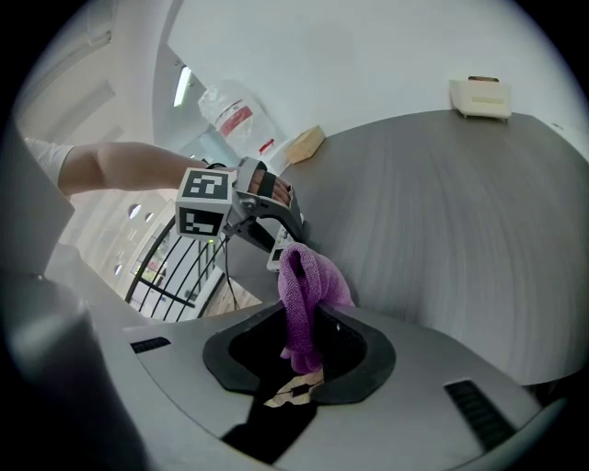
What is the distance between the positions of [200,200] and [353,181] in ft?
0.978

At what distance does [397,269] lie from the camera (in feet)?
0.482

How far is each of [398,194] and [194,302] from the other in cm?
271.5

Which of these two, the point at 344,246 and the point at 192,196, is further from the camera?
the point at 344,246

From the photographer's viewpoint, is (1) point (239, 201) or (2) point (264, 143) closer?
(1) point (239, 201)

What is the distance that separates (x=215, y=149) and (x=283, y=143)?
4.367 metres

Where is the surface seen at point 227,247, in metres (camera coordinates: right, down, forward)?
(-0.251, 0.047, 0.447)

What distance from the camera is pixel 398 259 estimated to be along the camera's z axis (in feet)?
0.500

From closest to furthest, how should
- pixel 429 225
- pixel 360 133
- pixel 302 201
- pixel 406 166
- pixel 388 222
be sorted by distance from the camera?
pixel 429 225 → pixel 388 222 → pixel 406 166 → pixel 302 201 → pixel 360 133

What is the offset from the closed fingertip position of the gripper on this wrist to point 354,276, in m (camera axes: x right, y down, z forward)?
(0.079, 0.003, 0.066)

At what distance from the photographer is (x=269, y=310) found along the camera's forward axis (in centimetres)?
8.5

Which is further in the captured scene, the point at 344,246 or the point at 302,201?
the point at 302,201

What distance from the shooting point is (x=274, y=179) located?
199mm

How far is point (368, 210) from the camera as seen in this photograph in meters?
0.226

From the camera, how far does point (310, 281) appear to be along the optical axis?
0.102m

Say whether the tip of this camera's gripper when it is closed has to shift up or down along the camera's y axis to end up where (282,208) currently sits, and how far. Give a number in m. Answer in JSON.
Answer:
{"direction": "up", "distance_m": 0.090}

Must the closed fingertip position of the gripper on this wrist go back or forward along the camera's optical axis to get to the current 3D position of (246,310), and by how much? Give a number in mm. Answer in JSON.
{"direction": "back", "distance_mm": 25}

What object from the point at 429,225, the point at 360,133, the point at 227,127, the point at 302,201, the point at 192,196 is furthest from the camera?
the point at 227,127

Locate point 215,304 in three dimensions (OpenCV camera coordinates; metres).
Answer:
(-1.158, 0.970, 1.611)

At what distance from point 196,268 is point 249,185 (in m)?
2.758

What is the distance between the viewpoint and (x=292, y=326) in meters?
0.091

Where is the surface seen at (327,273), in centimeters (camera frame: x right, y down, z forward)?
(2.2, 3.3, 11.2)

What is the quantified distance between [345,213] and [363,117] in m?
0.606

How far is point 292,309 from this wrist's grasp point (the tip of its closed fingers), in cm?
1.3

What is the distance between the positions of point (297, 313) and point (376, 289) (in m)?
0.108

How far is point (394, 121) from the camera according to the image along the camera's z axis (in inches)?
15.50

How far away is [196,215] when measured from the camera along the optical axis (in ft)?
0.447
